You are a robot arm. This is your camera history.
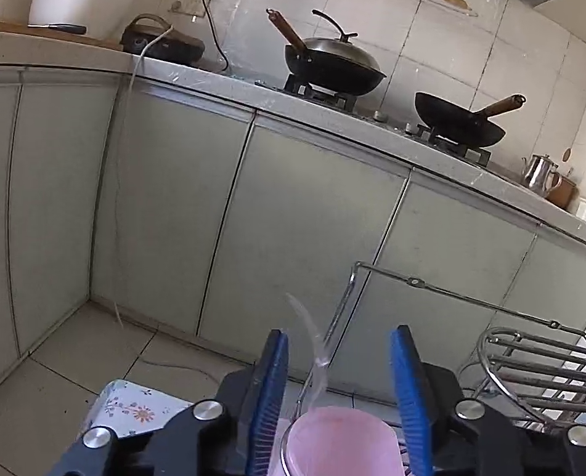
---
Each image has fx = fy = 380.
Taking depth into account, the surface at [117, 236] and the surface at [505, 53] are 60 inches apart.
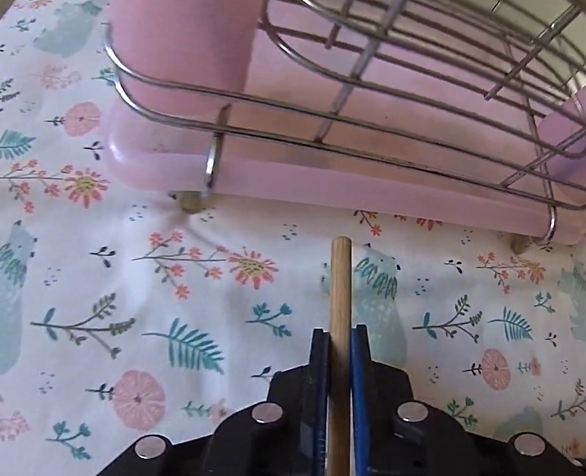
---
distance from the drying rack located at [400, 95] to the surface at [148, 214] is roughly 4 inches
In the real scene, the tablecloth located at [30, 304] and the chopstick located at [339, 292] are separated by 5 inches, point to point.
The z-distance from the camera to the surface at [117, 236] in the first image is 39 inches.
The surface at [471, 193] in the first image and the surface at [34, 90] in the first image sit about 39 inches from each other.
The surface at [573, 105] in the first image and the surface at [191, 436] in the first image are 69 inches apart.
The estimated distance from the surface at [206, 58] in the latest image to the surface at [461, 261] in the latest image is 6 inches.
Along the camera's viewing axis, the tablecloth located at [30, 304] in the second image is 5 inches out.
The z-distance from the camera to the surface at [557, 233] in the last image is 7 inches.
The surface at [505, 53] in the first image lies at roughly 47 inches from the camera.
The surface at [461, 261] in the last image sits 7 inches from the camera.
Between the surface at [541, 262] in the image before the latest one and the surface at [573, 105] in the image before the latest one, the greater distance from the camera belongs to the surface at [573, 105] in the image before the latest one.
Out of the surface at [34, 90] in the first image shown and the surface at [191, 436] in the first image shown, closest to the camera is the surface at [191, 436] in the first image shown.
